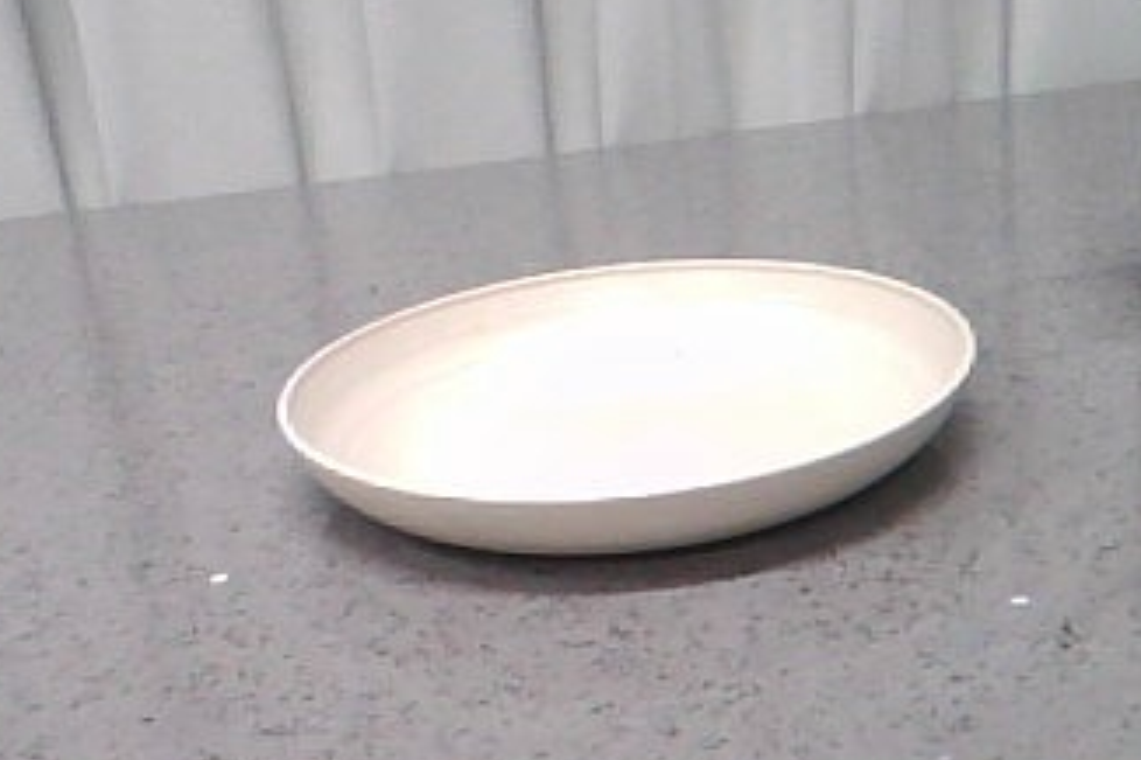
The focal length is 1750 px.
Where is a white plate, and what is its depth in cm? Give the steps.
Location: (645, 404)
Edge pixels: (296, 449), (970, 365)
Apparent size = √((970 − 296)² + (449 − 365)²) = 679 px
True size ≈ 18.6 cm
Depth = focal length × true size / apparent size = 1750 × 18.6 / 679 = 47.9 cm
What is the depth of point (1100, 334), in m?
0.555
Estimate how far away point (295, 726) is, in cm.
38.0
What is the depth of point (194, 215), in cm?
86.7
